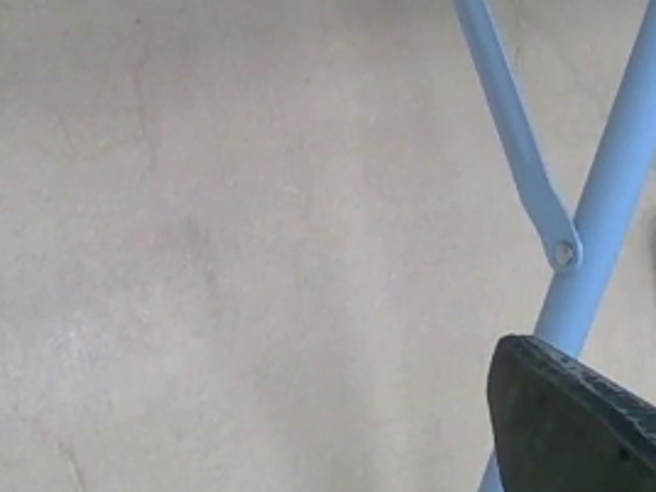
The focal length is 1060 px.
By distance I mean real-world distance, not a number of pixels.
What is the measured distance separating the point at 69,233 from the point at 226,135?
0.067 meters

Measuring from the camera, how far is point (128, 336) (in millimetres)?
320

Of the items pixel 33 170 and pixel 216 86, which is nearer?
pixel 33 170

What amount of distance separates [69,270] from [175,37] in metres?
0.089

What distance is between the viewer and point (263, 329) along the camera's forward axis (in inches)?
13.63

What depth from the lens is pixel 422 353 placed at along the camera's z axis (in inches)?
14.96

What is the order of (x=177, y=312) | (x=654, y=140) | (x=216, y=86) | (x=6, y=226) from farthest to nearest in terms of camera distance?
(x=216, y=86) → (x=177, y=312) → (x=6, y=226) → (x=654, y=140)

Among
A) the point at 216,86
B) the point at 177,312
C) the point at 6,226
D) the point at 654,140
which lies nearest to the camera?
the point at 654,140

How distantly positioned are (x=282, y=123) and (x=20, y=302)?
0.114 metres

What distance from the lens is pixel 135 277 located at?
12.79 inches

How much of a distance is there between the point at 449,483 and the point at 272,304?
90 mm

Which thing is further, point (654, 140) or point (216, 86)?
point (216, 86)

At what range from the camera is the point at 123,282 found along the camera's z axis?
1.056 feet

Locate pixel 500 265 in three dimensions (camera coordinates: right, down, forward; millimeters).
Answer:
(64, 7, 409)

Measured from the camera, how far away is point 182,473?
12.66 inches

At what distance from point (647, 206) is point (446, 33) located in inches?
4.66

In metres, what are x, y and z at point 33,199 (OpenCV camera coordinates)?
(-0.089, -0.014, 0.310)

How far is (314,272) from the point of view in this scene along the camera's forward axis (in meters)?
0.362

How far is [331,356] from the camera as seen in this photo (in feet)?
1.178

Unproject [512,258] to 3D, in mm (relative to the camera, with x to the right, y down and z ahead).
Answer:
(69, 4, 413)

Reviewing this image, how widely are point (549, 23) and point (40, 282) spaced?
25.2cm

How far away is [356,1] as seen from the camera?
396mm
